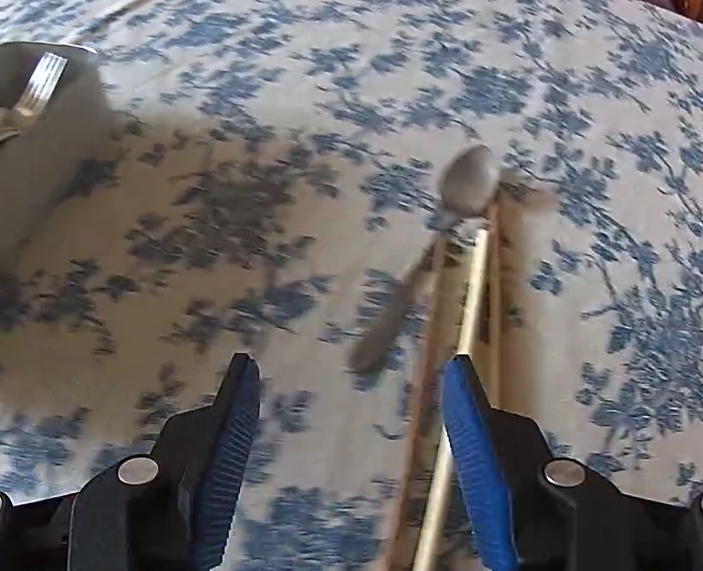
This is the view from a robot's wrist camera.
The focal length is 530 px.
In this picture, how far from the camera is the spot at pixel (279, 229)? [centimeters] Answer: 26.4 cm
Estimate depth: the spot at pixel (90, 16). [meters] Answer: 0.414 m
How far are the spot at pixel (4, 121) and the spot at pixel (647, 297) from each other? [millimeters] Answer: 393 mm
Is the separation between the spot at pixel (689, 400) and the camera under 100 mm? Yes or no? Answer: No
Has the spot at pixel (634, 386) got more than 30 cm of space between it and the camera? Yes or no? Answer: No
